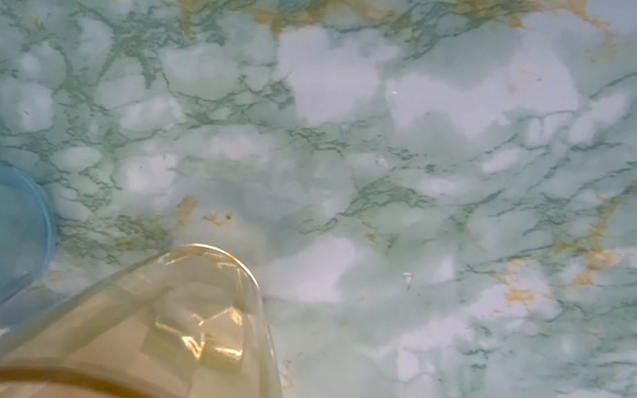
Query: Give me the direct distance from the surface at (146, 30) to the surface at (525, 76). Measure in centimeters. Digits only.
Result: 17.3
Query: Let me check the distance from the surface at (295, 260) to the surface at (222, 268). Measure in centimeters. Digits only.
Result: 3.5
Query: If I'm looking through this camera, how far away is the surface at (485, 326) in centimeters? Digits only.
Result: 22.8
Query: The surface at (376, 122) is how far from the camera in centimeters? Digits only.
Result: 22.0
Query: So how far is the surface at (485, 326) from the surface at (376, 122) in centimeters? Digits only.
Result: 10.4
